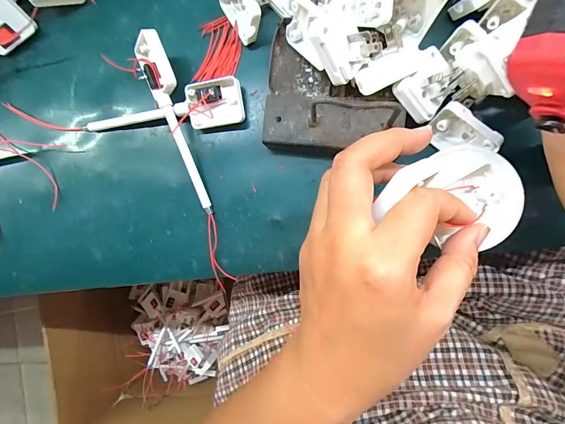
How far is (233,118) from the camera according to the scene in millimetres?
281

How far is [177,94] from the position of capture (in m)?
0.288

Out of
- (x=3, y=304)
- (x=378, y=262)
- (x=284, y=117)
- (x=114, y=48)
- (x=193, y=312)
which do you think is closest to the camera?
(x=378, y=262)

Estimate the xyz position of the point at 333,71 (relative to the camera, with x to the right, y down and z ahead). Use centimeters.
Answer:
(3.7, -10.3, 24.3)

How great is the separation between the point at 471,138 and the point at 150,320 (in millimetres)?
709

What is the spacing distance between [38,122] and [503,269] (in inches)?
18.60

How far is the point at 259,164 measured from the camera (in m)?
0.292

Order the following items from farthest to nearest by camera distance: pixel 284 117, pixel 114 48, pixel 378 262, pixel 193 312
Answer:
pixel 193 312 → pixel 114 48 → pixel 284 117 → pixel 378 262

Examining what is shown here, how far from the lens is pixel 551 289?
0.293m

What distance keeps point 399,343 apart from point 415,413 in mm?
155

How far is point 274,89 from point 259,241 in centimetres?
13.1

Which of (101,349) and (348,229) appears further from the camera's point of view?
(101,349)

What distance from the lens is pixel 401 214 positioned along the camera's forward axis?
6.20 inches

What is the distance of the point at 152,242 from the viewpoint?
30.8cm

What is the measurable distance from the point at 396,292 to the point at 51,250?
1.065ft

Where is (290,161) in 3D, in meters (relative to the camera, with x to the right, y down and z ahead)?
(0.007, -0.044, 0.288)

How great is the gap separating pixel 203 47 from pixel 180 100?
5.5 cm

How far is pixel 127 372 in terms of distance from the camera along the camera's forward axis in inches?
31.15

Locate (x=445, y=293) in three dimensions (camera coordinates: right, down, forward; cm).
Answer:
(8.3, 4.2, 16.8)

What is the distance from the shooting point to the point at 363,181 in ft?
0.533

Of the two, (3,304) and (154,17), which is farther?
(3,304)

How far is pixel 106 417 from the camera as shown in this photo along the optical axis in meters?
0.700

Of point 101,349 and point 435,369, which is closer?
point 435,369
